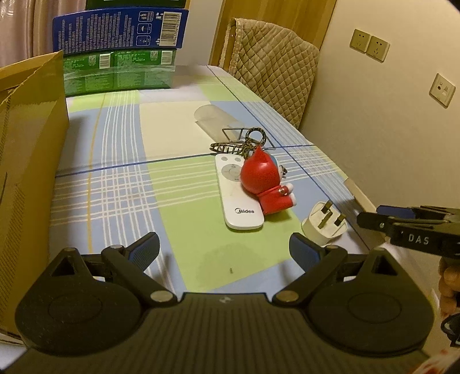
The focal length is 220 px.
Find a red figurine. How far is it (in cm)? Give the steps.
Position in the image: (261, 175)
Edge pixels: (248, 157), (286, 208)
Size in the image = √((286 - 248)² + (208 - 157)²) = 64 px
True size ≈ 6.5 cm
Distance from the camera = focal length × true size / size in the image = 220 × 6.5 / 64 = 22.3 cm
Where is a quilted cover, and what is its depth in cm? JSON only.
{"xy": [272, 61], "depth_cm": 65.9}
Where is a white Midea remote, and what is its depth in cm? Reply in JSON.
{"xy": [243, 213], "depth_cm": 21.6}
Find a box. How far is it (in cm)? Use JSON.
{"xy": [138, 69], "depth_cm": 37.9}
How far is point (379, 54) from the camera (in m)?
0.537
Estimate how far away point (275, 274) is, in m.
0.187
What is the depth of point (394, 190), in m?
0.621
